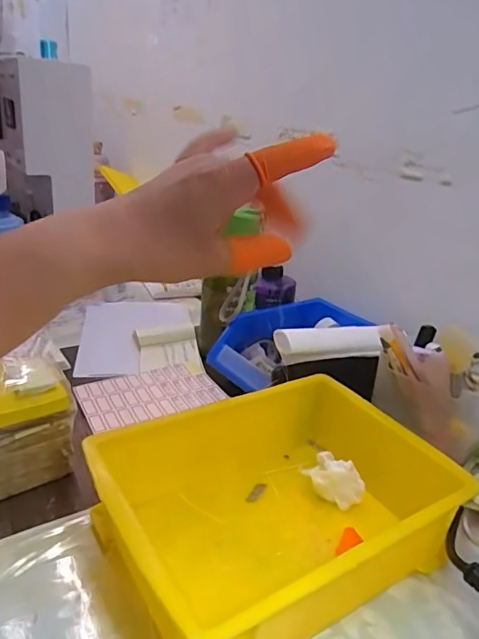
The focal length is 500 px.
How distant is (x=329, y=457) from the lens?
16.77 inches

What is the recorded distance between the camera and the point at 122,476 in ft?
1.203

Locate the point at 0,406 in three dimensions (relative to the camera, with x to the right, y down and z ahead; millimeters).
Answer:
(-176, 64, 369)

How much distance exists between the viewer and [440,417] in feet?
1.459

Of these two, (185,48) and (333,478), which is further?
(185,48)

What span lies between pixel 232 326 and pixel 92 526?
0.947 feet

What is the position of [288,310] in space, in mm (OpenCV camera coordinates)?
(63, -11, 638)

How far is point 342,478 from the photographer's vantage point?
0.416 metres

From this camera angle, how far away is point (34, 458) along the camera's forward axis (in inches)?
16.04

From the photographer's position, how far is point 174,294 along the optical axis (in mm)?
877

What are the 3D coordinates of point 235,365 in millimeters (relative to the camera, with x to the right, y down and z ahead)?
(-5, 55, 597)

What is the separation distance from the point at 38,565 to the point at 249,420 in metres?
0.193

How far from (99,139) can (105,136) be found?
1.5 centimetres

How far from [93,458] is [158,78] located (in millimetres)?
990

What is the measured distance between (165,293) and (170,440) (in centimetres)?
50.2

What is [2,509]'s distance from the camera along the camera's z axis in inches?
15.51

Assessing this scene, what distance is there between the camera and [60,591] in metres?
0.333

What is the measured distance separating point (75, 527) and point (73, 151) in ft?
3.408

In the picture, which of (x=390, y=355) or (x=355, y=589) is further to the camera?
(x=390, y=355)

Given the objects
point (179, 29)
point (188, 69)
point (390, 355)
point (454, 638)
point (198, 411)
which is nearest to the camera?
point (454, 638)

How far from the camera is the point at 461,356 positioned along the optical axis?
0.385m

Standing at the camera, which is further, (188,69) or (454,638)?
(188,69)

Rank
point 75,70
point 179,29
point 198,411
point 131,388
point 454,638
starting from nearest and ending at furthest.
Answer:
1. point 454,638
2. point 198,411
3. point 131,388
4. point 75,70
5. point 179,29
